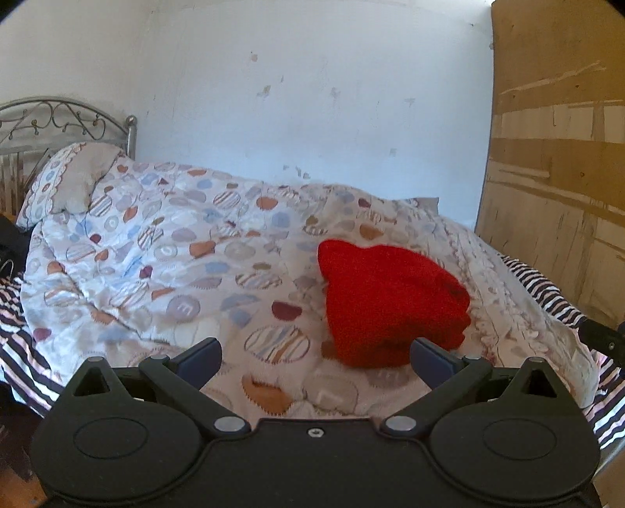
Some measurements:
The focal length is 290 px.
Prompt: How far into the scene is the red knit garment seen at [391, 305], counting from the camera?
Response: I'd say 0.343 metres.

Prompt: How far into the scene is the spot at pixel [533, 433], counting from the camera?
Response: I'd say 0.046 metres.

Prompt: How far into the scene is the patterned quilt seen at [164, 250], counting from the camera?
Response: I'd say 0.561 metres.

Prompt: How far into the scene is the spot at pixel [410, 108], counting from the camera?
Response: I'd say 1.442 metres.

